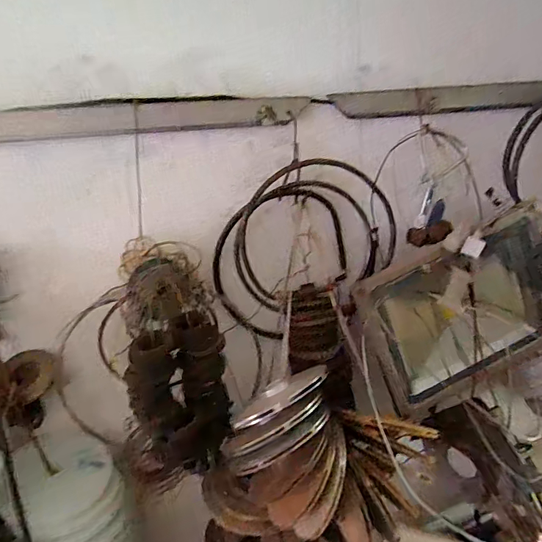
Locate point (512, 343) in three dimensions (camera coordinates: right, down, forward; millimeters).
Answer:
(272, 81, 472)

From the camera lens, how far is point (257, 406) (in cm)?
41.2

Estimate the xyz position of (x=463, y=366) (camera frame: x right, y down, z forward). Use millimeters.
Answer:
(227, 112, 495)

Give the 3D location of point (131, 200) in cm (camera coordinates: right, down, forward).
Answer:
(-15.0, -7.5, 45.2)

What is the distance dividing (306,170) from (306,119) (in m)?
0.057

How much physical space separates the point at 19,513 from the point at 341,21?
0.617 metres

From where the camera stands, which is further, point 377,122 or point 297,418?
point 377,122

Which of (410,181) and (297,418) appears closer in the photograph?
(297,418)

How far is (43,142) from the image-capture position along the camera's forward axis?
44.4 centimetres

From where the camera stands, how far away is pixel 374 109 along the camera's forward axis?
479mm

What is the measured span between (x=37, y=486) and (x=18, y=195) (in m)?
0.329

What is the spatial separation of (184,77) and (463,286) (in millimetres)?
372

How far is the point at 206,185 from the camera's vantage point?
1.579 ft

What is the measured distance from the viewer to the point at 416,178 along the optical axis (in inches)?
18.88

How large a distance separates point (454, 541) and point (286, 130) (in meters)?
0.594

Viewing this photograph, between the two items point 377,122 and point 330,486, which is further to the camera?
point 377,122

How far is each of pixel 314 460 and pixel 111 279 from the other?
29.1cm

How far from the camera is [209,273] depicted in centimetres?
49.3

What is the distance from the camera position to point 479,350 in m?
0.477

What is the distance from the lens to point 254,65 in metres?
0.458

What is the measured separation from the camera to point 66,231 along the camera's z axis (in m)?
0.470
